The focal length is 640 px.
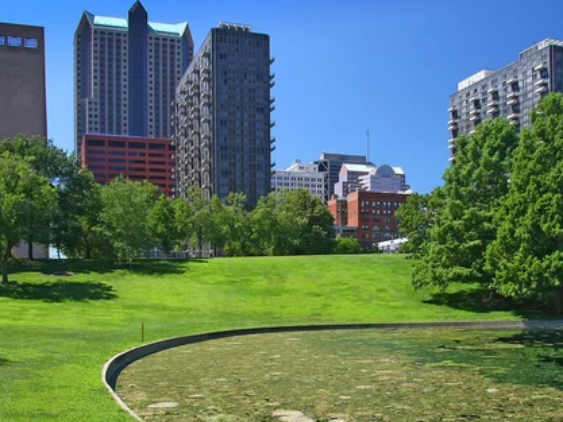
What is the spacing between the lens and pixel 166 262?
70.8m

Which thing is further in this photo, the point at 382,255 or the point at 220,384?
the point at 382,255

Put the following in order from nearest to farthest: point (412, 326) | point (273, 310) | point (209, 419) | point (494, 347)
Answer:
point (209, 419), point (494, 347), point (412, 326), point (273, 310)

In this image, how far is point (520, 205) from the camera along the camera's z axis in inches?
1726

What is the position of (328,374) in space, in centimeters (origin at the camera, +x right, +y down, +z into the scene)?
(151, 519, 2025)

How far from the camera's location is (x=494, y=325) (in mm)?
39891

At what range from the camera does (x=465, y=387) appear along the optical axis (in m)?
17.3

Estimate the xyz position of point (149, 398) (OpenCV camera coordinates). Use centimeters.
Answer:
(-339, 484, 1668)

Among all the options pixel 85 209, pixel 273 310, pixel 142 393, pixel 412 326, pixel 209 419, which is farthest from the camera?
pixel 85 209

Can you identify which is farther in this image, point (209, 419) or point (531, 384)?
point (531, 384)

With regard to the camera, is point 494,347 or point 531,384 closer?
point 531,384

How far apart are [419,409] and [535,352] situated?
42.5 ft

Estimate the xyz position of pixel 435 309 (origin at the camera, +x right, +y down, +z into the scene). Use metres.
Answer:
(11.60, 7.43, 47.61)

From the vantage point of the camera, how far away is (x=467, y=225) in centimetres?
4834

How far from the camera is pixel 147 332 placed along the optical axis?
108ft

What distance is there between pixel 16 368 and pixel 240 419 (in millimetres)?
7444

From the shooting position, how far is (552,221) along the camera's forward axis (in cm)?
4130

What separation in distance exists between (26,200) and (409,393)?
44037mm

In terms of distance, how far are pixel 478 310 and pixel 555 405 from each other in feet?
107

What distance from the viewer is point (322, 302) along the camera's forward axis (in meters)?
50.1

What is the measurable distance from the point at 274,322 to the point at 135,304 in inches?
522

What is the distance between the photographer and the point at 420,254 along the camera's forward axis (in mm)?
52980

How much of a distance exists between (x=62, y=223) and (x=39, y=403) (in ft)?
199
